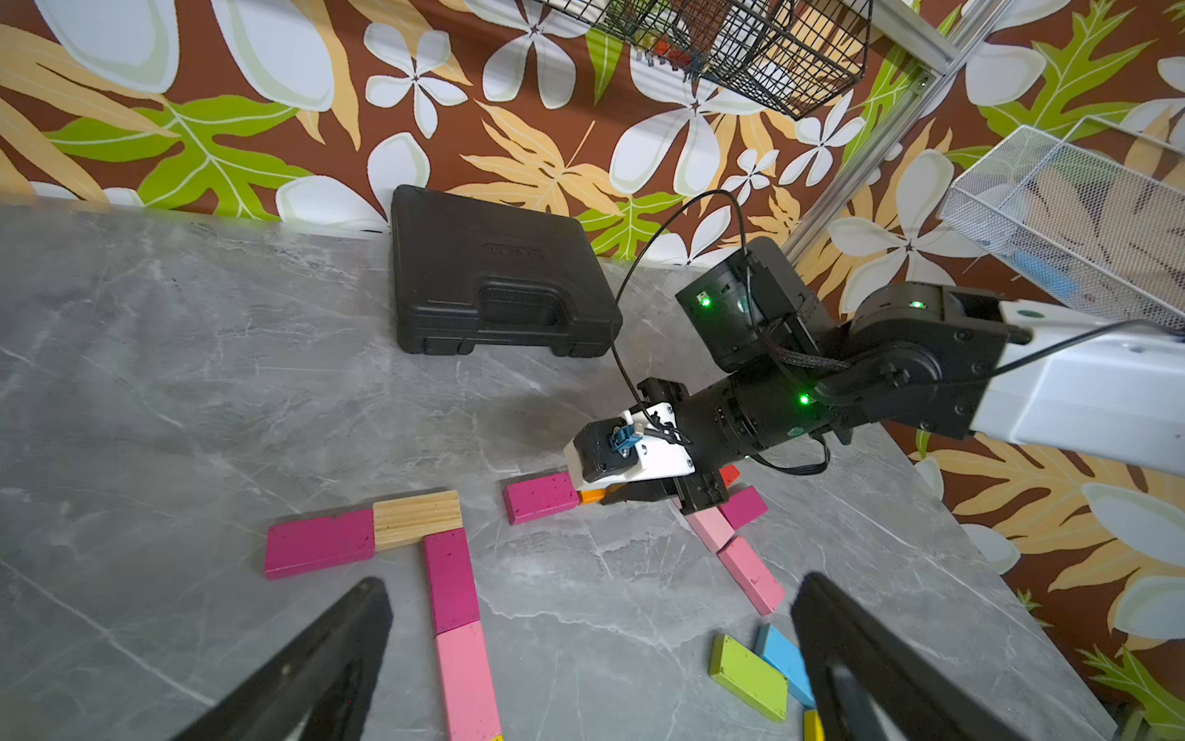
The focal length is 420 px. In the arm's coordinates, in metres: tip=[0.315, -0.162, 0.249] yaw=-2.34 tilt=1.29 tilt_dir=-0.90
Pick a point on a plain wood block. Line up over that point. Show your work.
Plain wood block: at (416, 519)
Going straight down, the gripper lands at: (435, 732)
Gap right in the image ≈ -0.044 m
Gap up in the image ≈ 0.110 m
Image right, in the arm's axes = (cos(yaw), sin(yaw)) = (cos(-2.34), sin(-2.34)) = (-0.696, -0.718)
Image up, in the arm's axes = (-sin(yaw), cos(yaw)) = (0.718, -0.696)
Move = gap right × image right + gap up × image up = -0.044 × (-0.696, -0.718) + 0.110 × (0.718, -0.696) = (0.110, -0.045) m
New position = tip + move = (0.315, -0.162) + (0.110, -0.045) = (0.425, -0.207) m
Distance to move = √(0.110² + (-0.045)²) = 0.119 m
Already lined up (within 0.02 m)? 0.119 ≥ 0.02, so no
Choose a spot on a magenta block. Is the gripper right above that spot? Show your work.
Magenta block: at (319, 541)
Going straight down, the gripper lands at: (435, 732)
Gap right in the image ≈ -0.099 m
Gap up in the image ≈ 0.086 m
Image right, in the arm's axes = (cos(yaw), sin(yaw)) = (cos(-2.34), sin(-2.34)) = (-0.696, -0.718)
Image up, in the arm's axes = (-sin(yaw), cos(yaw)) = (0.718, -0.696)
Move = gap right × image right + gap up × image up = -0.099 × (-0.696, -0.718) + 0.086 × (0.718, -0.696) = (0.131, 0.011) m
New position = tip + move = (0.315, -0.162) + (0.131, 0.011) = (0.446, -0.151) m
Distance to move = √(0.131² + 0.011²) = 0.131 m
Lined up (within 0.02 m)? 0.131 ≥ 0.02, so no
